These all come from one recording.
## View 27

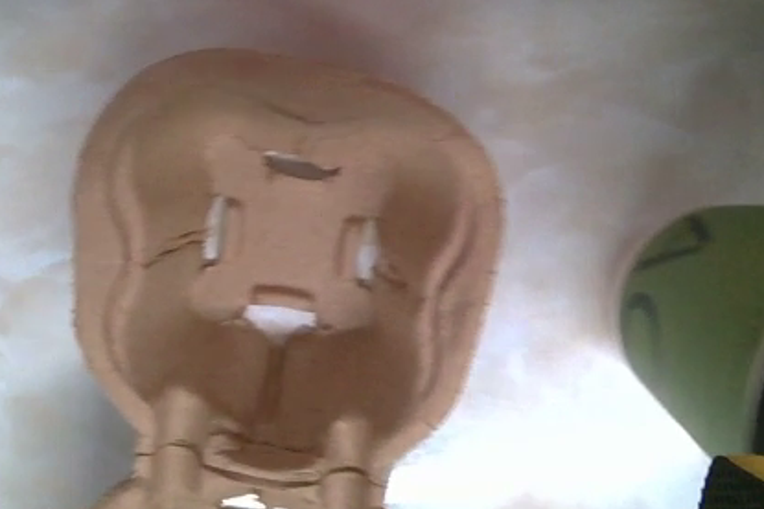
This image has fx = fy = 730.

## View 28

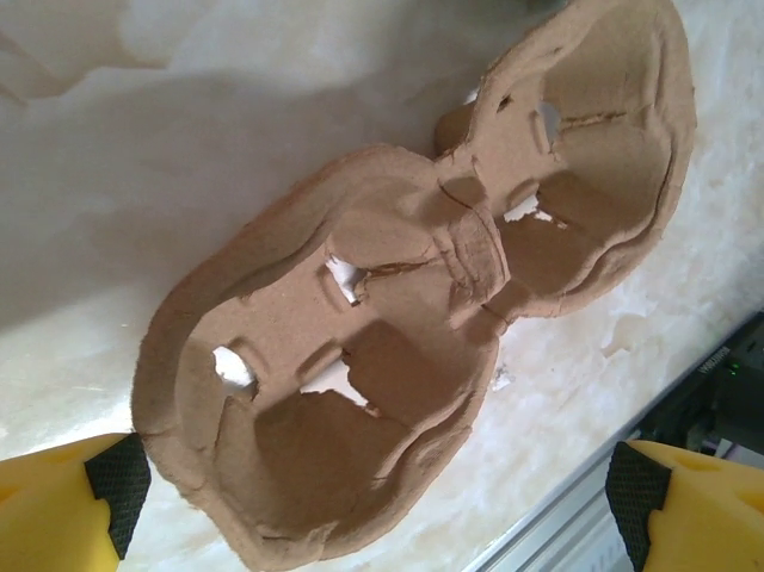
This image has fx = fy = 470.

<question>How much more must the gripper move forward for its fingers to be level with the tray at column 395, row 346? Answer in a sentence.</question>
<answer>Looking down the gripper's axis, the fingertips are behind the tray at column 395, row 346 by 7.1 cm.</answer>
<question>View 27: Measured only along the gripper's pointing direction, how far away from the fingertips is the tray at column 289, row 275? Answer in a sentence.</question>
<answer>Ignoring sideways offset, the tray at column 289, row 275 is ahead of the fingertips along the gripper's axis by 12.6 cm.</answer>
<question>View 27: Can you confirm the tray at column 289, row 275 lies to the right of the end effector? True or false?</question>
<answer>false</answer>
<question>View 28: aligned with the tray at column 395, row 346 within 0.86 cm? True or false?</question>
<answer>false</answer>
